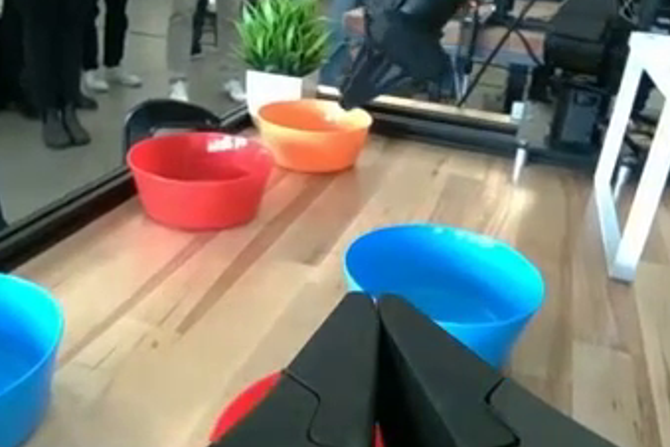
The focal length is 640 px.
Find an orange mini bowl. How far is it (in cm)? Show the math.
Location: (301, 139)
Edge pixels: (261, 136), (366, 136)
Span in pixels = 366 - 261 = 105 px
True span ≈ 10.6 cm
Depth = focal length * true span / span in pixels = 640 * 10.6 / 105 = 64.6 cm
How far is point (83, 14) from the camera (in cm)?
293.0
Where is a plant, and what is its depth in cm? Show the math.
Location: (283, 26)
Edge pixels: (246, 8), (324, 55)
Span in pixels = sqrt((324 - 246)^2 + (55 - 8)^2) = 91 px
True span ≈ 10.3 cm
Depth = focal length * true span / span in pixels = 640 * 10.3 / 91 = 72.4 cm
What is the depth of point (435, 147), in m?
0.758
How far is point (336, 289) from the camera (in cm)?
45.1
